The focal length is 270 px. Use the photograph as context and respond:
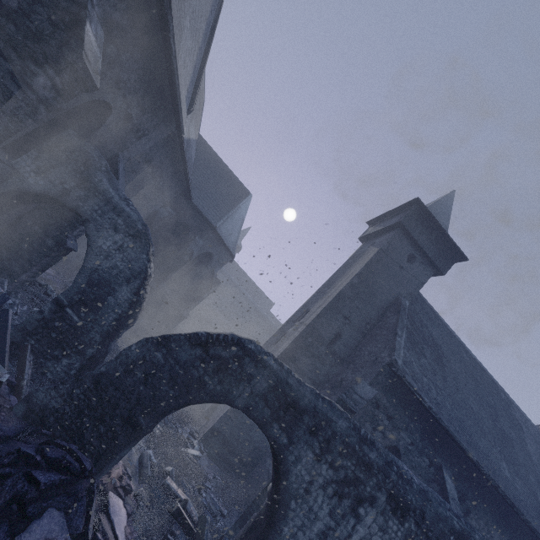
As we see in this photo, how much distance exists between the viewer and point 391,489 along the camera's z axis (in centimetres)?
549

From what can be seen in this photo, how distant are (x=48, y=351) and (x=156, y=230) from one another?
39.8 ft

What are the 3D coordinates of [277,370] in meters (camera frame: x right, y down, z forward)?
(0.15, 2.08, 5.57)

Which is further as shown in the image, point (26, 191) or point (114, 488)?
point (26, 191)

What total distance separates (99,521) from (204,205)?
16024 mm

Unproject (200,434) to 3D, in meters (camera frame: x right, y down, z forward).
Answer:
(-2.79, 6.59, 10.84)

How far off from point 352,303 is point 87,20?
12330 mm

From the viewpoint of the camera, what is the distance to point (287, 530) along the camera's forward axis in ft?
16.4

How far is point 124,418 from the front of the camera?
4.95m

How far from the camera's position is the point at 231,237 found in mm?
19391

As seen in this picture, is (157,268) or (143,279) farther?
(157,268)

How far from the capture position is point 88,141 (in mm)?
7191

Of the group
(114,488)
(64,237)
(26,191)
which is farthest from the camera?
(64,237)

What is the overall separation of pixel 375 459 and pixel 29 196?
392 inches

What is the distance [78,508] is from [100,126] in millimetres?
8074

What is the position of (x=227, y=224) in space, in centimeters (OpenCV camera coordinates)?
(-298, -316, 1888)

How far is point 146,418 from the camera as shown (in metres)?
4.98

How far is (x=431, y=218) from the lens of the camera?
14297 mm

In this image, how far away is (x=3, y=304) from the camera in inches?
242

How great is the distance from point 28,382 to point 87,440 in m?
1.84

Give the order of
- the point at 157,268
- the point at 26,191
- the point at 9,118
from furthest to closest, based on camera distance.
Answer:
the point at 157,268
the point at 26,191
the point at 9,118

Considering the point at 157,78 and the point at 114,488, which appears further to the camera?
the point at 157,78

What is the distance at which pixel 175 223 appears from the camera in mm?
17328
